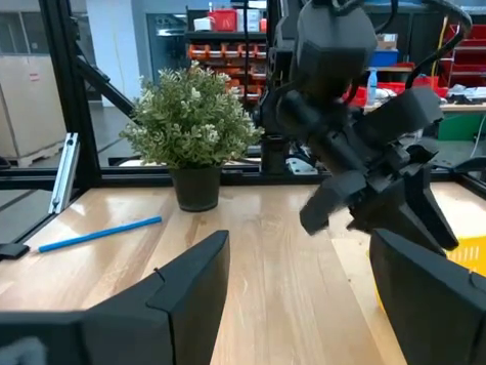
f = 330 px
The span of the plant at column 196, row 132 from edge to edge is 164 millimetres.
